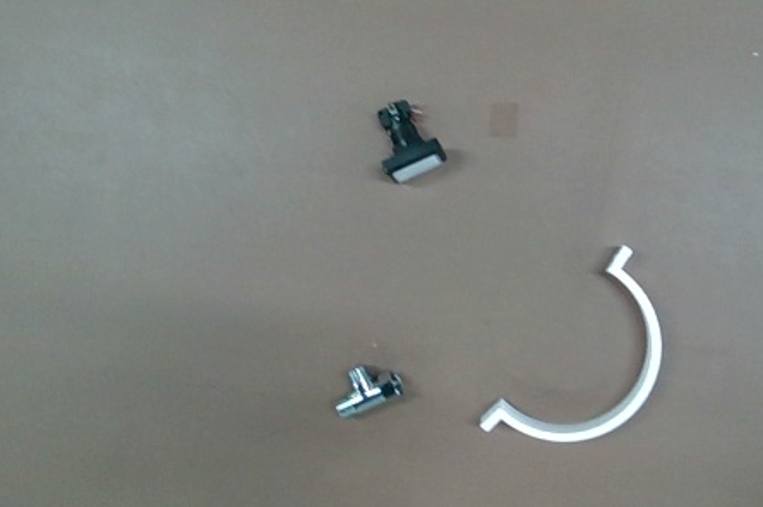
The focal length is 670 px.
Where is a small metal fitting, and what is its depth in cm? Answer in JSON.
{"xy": [376, 386], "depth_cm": 56.7}
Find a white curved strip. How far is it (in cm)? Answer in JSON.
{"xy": [559, 432], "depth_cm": 55.8}
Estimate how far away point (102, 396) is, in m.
0.598
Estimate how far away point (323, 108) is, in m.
0.571
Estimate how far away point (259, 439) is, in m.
0.590
